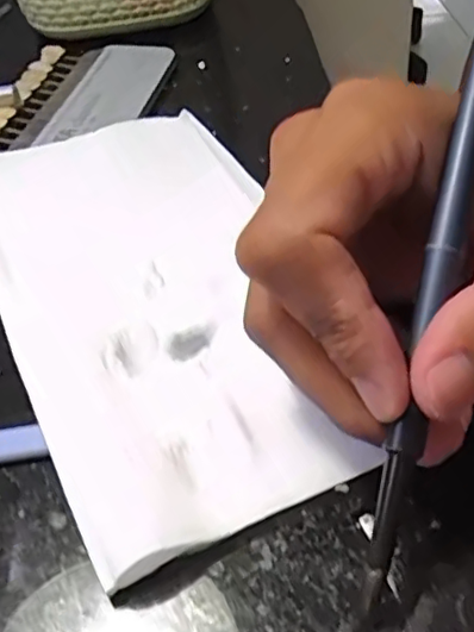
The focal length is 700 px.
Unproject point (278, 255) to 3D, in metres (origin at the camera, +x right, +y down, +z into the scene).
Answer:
(0.008, -0.012, 0.139)

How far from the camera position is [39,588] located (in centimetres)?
16.4

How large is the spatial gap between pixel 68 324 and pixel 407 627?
9.31 inches

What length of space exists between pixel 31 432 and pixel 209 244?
0.18 metres

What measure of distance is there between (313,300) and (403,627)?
7.4cm

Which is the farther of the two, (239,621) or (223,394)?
(223,394)

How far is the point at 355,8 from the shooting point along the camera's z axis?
113.8cm

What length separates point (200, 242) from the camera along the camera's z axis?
348mm

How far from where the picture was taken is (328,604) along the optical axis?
15.5 cm

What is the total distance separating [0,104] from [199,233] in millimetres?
107

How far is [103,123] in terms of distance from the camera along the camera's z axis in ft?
0.98

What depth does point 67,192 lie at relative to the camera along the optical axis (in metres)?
0.31

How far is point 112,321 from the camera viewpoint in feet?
1.16

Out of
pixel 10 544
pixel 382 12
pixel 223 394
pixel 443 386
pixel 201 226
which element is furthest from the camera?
pixel 382 12

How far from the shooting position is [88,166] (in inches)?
11.96

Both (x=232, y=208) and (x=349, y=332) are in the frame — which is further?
(x=232, y=208)

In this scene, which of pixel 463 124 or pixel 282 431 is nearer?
pixel 463 124

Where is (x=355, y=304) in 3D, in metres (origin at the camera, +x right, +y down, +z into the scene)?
(0.024, -0.002, 0.141)

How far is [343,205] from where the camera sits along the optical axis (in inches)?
5.57

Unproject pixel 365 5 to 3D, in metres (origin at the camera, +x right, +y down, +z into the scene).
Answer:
(0.214, -0.521, 1.149)

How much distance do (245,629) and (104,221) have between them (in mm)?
216

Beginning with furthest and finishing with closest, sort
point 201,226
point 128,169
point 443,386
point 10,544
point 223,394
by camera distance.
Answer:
point 201,226 → point 128,169 → point 223,394 → point 10,544 → point 443,386

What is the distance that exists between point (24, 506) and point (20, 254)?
16.3 cm
